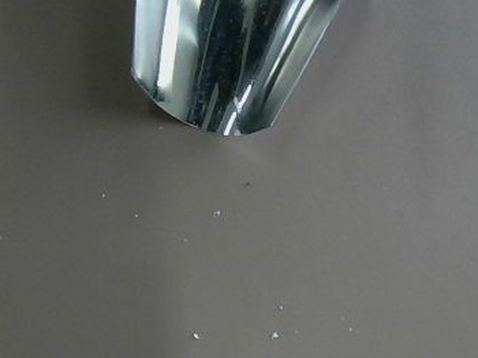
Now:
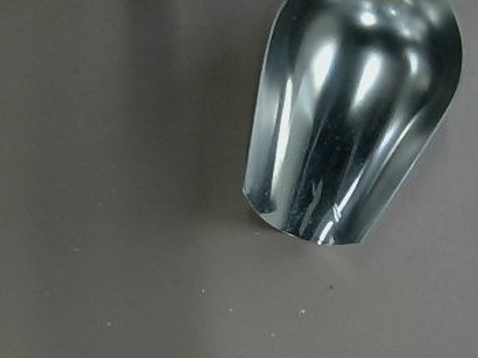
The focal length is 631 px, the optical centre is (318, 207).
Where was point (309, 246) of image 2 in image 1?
[218, 138]
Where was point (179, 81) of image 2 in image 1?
out of view
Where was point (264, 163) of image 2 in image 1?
[153, 41]
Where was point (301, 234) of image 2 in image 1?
[206, 125]
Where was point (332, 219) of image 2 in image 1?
[235, 108]
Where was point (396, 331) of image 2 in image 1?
[323, 229]
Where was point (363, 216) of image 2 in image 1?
[272, 101]
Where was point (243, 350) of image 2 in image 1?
[154, 259]
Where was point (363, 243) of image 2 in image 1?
[275, 132]
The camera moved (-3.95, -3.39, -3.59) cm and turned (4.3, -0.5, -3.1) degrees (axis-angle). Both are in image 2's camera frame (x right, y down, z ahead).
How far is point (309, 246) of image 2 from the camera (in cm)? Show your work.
Match in image 1: (218, 138)
Lens distortion: small
Without the rotation = (218, 138) rotated by (-4.3, 0.5, 3.1) degrees = (227, 181)
Parallax in x = 227 - 309 = -82 px
Pixels from centre = 227 - 318 = -91 px
Depth = (focal length * move right - pixels from centre * move ahead) / parallax = (631 * (-3.95) - (-91) * (-3.59)) / (-82) = (-2492.45 - 326.69) / (-82) = -2819.14 / (-82) = 34.4 cm
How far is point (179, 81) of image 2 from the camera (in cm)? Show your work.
Match in image 1: out of view, so can't triangulate
Depth: about 34.6 cm
